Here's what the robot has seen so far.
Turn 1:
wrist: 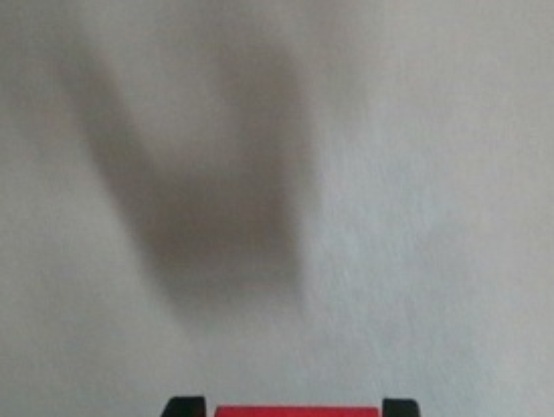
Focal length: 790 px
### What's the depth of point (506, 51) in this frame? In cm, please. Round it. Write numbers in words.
twenty-one centimetres

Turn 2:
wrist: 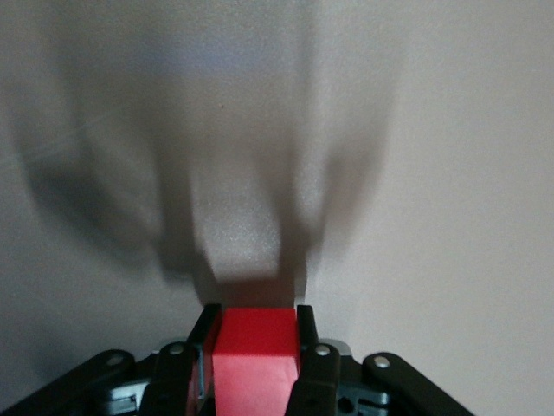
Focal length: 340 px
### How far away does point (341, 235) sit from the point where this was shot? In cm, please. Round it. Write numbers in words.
sixteen centimetres

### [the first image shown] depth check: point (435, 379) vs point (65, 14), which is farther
point (435, 379)

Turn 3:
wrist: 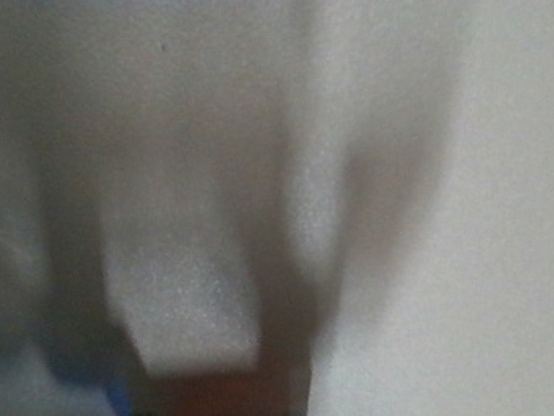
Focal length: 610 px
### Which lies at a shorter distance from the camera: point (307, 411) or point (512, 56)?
point (512, 56)

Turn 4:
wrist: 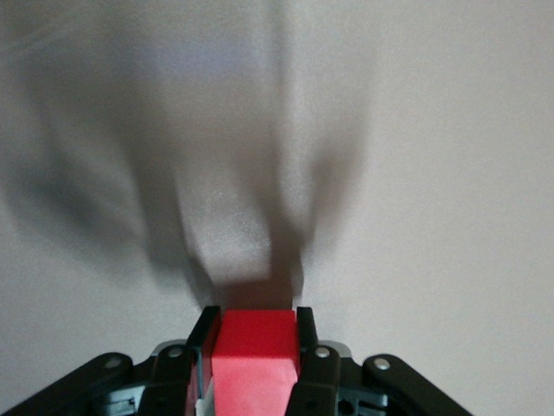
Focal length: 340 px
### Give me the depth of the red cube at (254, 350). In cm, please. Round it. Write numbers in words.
thirteen centimetres

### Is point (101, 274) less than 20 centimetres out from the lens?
yes

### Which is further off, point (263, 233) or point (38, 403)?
point (263, 233)

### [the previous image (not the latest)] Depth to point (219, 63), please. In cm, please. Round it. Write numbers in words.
thirteen centimetres

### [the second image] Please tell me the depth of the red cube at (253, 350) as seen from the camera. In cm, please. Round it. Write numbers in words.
thirteen centimetres

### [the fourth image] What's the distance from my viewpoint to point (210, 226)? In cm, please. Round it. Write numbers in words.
fifteen centimetres

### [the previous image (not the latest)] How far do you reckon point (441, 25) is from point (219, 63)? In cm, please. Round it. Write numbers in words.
five centimetres

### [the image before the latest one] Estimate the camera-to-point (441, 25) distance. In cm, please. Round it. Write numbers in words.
thirteen centimetres

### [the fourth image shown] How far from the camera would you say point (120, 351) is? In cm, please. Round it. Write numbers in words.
seventeen centimetres

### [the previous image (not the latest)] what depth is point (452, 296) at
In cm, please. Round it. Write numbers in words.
sixteen centimetres

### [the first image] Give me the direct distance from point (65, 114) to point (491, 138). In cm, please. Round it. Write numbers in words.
twelve centimetres

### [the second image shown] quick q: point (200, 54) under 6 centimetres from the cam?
no

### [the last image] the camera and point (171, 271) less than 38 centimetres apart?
yes

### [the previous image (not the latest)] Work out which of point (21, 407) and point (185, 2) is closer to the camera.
point (185, 2)

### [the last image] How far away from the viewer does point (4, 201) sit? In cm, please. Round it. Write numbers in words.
thirteen centimetres

